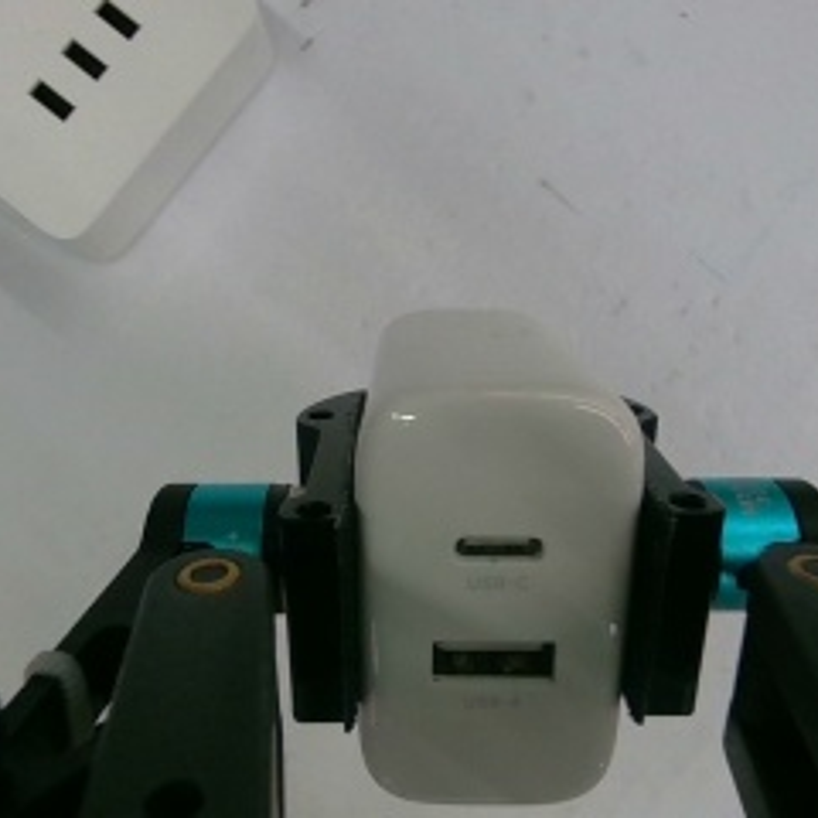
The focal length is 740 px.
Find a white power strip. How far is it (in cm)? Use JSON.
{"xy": [73, 93], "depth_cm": 19.5}
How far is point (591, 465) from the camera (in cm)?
7.7
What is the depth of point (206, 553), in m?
0.07
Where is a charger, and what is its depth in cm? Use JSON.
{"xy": [499, 444], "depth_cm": 7.6}
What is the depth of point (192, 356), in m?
0.23
